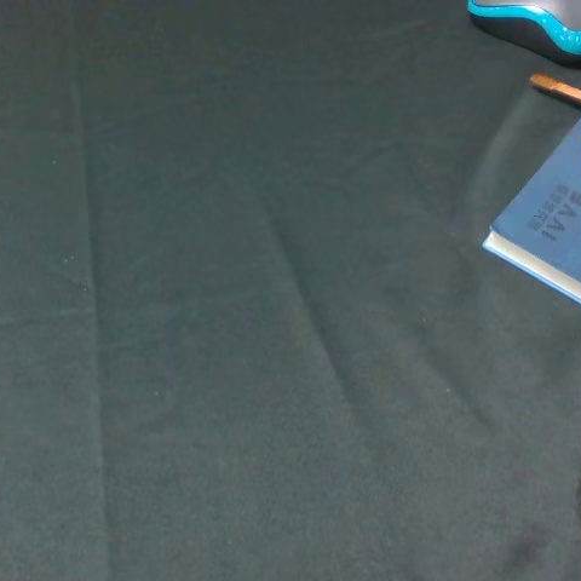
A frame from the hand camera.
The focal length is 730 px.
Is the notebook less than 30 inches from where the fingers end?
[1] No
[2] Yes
[2]
